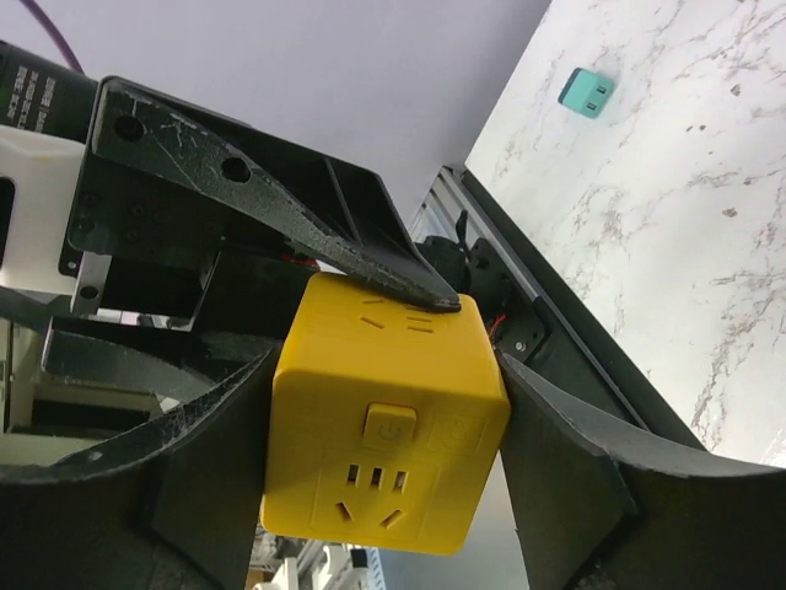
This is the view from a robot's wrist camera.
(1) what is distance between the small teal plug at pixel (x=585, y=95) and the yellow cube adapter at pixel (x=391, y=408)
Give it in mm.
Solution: 500mm.
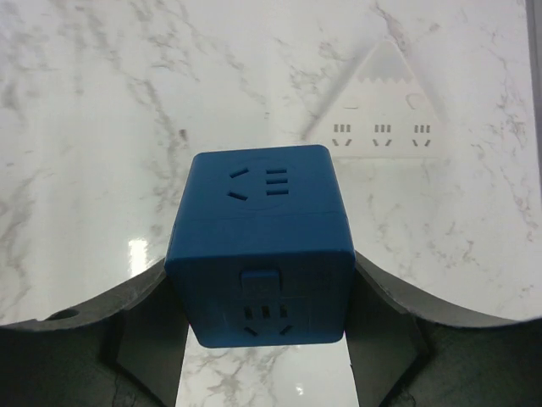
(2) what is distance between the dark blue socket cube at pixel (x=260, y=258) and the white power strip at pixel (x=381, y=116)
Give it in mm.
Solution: 280mm.
